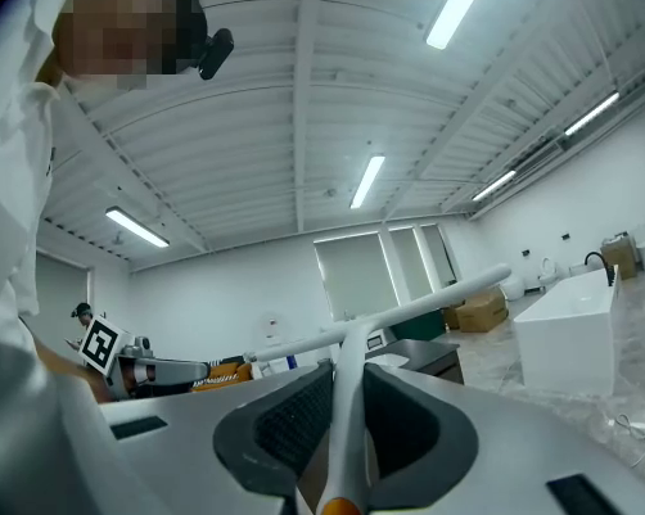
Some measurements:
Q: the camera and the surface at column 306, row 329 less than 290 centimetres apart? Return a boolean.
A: false
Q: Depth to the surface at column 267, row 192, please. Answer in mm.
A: around 2858 millimetres
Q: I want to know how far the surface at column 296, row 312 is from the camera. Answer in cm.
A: around 373.8 centimetres
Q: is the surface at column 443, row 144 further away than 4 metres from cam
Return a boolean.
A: false
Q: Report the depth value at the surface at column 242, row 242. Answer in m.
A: around 3.806 metres
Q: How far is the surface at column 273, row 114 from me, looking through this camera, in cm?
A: around 169.5 centimetres
